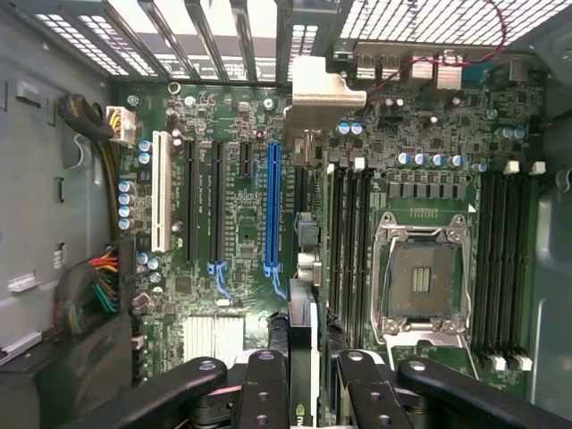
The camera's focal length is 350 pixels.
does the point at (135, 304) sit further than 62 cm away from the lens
nope

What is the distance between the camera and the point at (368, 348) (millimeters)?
271 mm

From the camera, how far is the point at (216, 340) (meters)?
0.266 m

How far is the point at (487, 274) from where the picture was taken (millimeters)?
273 mm

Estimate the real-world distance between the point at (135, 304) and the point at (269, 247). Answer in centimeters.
10.6 cm

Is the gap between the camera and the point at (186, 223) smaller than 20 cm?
nope

